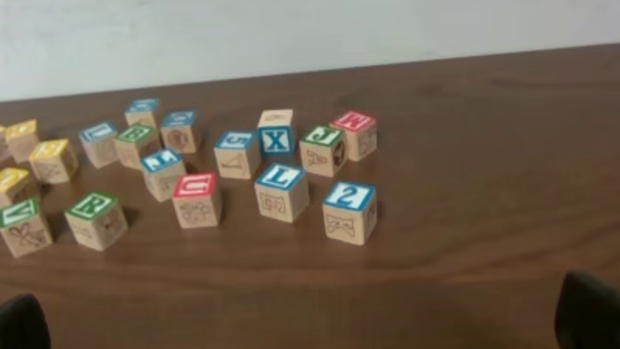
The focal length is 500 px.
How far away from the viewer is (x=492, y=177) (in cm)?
40.2

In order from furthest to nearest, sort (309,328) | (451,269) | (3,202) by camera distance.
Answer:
(3,202)
(451,269)
(309,328)

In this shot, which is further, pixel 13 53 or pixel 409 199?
pixel 13 53

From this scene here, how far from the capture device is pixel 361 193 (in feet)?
1.16

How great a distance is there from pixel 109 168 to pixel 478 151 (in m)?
0.34

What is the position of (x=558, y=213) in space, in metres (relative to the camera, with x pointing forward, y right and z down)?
(0.360, 0.174, 0.027)

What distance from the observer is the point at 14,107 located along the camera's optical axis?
0.62 metres

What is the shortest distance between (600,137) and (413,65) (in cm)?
22.5

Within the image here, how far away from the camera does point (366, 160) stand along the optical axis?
17.36 inches

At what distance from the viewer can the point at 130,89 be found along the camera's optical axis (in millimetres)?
635

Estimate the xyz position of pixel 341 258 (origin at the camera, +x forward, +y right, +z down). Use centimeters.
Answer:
(34.7, 2.1, 5.6)

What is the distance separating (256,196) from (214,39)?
0.871 feet

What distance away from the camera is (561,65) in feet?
1.81

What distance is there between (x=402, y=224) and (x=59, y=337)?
240 mm

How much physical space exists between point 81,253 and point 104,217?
1.36 inches

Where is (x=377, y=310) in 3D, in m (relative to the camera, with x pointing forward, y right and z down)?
(0.307, 0.040, 0.081)

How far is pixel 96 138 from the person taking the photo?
46.5 centimetres

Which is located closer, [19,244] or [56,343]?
[56,343]

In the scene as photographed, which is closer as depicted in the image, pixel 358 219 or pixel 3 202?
pixel 358 219

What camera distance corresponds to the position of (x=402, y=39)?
1.936 ft

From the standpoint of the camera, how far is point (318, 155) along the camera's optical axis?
42.0 cm

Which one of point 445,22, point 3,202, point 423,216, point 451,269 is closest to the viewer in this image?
point 451,269

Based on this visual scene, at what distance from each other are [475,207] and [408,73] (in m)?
0.25
